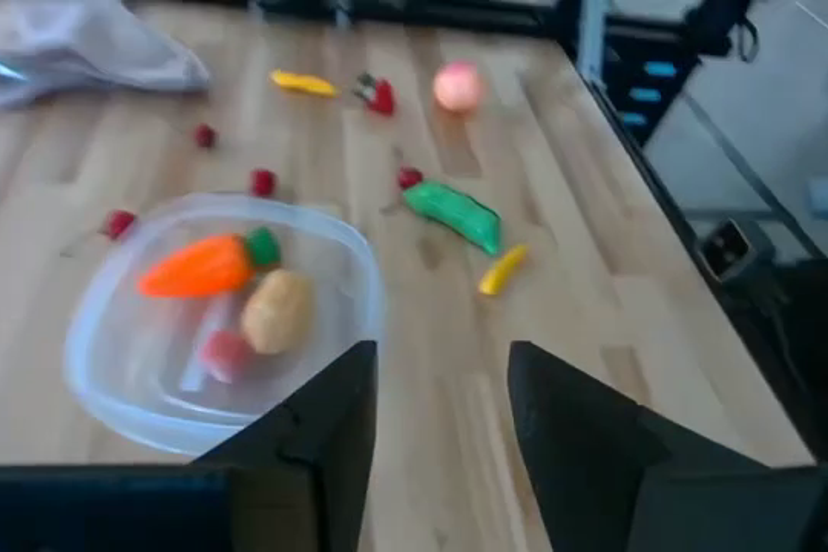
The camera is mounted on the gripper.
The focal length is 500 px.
depth at the orange carrot ... 311mm.
width (the orange carrot) ... 38mm.
approx. length of the orange carrot ... 85mm.
